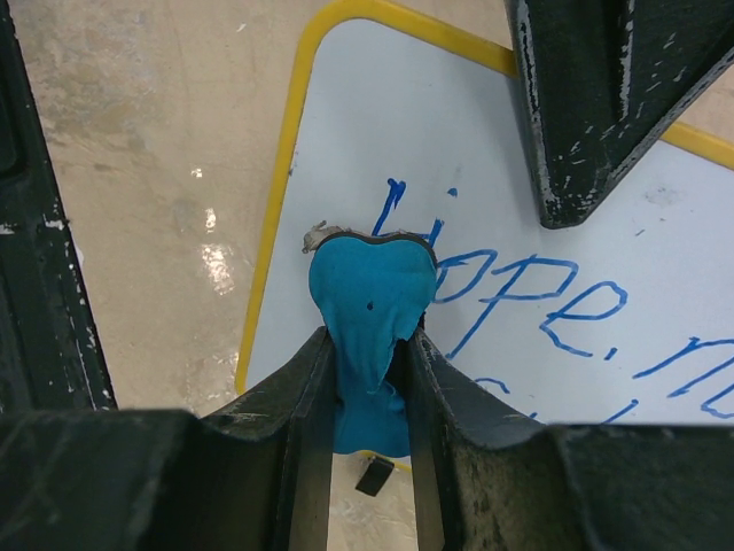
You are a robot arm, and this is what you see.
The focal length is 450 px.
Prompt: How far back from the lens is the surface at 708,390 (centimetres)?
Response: 21.7 cm

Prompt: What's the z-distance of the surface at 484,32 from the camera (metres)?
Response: 0.316 m

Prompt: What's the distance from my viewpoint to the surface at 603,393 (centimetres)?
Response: 22.4 cm

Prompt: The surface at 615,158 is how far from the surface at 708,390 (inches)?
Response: 6.2 in

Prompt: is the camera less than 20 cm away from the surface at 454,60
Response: Yes

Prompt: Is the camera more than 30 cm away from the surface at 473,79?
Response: No

